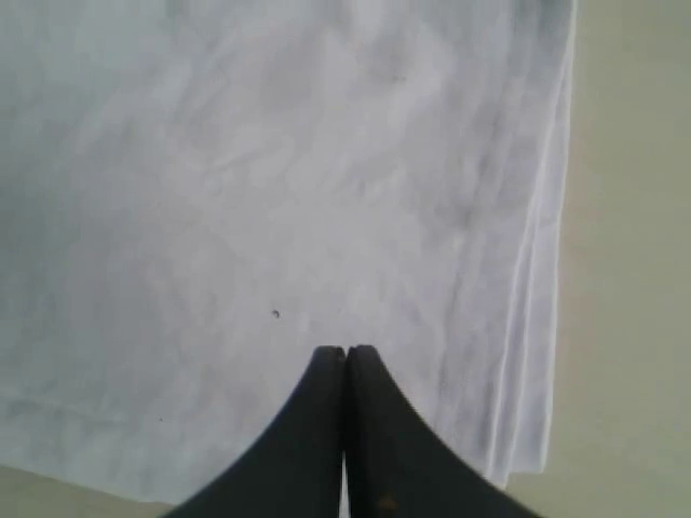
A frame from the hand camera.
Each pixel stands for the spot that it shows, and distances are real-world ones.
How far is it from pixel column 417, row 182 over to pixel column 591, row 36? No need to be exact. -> About 9 centimetres apart.
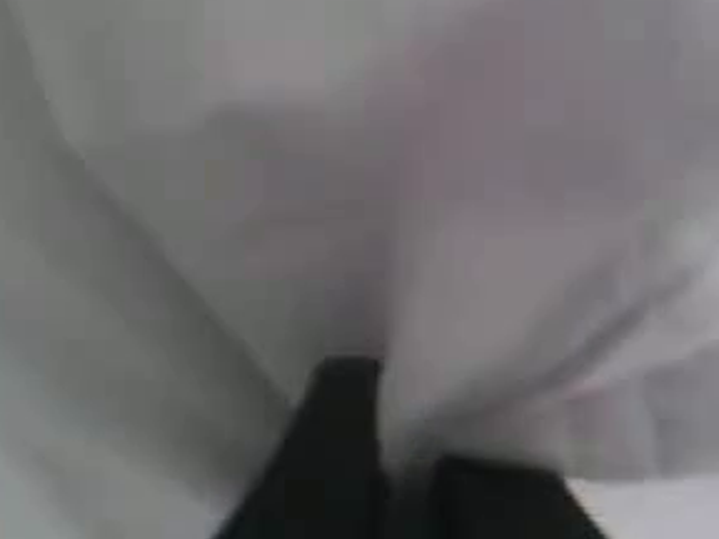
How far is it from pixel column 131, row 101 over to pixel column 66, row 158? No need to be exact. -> About 1 centimetre apart.
